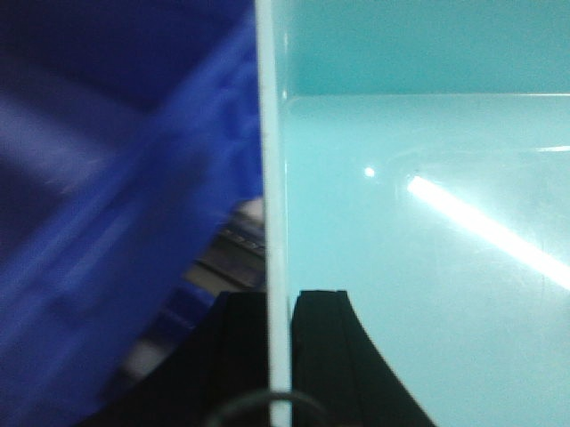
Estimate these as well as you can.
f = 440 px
(1) For this image, determine the depth of pixel (267, 228). Roughly is fine.
Solution: ~111 mm.
(2) For this image, determine the depth of the blue bin at (178, 169). Roughly is fine.
Solution: ~268 mm.
(3) For this image, determine the depth of pixel (364, 41). Roughly is fine.
Solution: ~191 mm.
(4) For this image, determine the depth of pixel (435, 309). Roughly is fine.
Solution: ~185 mm.
